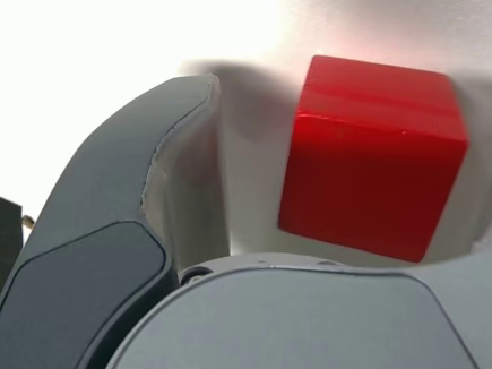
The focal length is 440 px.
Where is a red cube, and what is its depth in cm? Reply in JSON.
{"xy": [379, 145], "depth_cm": 10.6}
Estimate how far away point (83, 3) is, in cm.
15.7
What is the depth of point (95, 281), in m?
0.066
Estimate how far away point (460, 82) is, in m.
0.130
